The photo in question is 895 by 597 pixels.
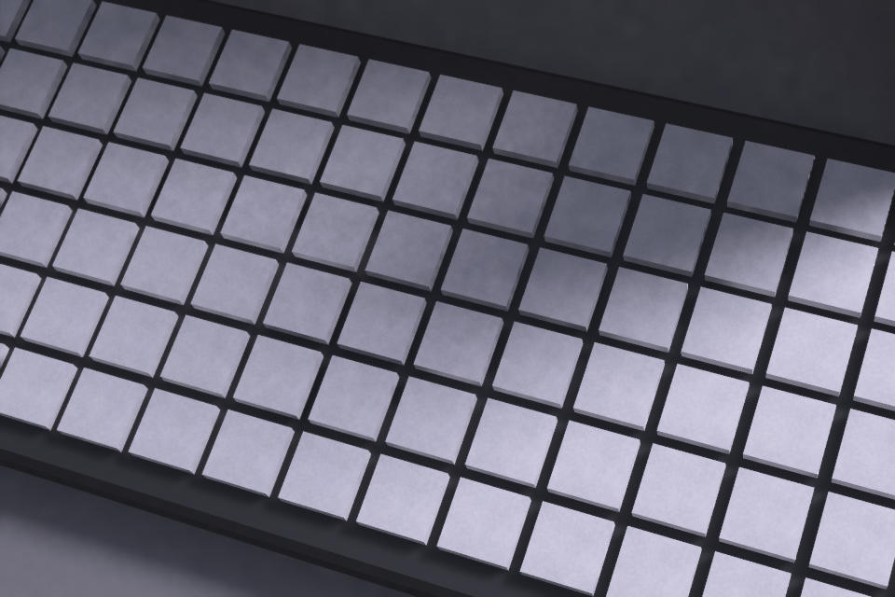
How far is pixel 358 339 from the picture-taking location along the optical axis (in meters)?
0.360

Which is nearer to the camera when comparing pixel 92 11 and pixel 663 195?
pixel 663 195

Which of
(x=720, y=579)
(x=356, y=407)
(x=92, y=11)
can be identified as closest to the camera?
(x=720, y=579)

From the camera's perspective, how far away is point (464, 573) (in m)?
0.338

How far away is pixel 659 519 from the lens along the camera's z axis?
33.2 cm

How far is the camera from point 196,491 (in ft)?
1.168

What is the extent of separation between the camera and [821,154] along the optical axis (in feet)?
1.187

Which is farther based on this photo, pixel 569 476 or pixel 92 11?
pixel 92 11

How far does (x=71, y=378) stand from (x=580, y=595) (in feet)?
0.430

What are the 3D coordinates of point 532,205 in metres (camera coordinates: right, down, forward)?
(0.020, -0.022, 0.366)

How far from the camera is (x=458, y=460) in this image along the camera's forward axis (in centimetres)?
34.8

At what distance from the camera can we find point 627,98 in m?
0.376

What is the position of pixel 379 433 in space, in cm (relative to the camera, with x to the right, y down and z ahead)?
(-1.5, 3.0, 35.4)

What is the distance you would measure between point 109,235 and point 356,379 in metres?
0.075

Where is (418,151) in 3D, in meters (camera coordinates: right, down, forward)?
(-0.007, -0.035, 0.377)

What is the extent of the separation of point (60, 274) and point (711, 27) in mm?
173

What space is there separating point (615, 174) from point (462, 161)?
37 mm

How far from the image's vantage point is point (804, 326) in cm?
34.3

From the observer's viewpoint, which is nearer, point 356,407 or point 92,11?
point 356,407

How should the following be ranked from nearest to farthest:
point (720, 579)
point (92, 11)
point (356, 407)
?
point (720, 579), point (356, 407), point (92, 11)

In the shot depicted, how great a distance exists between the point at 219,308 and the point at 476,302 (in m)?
0.061

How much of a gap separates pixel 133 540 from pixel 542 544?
0.328 feet

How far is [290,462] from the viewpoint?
35.5 cm
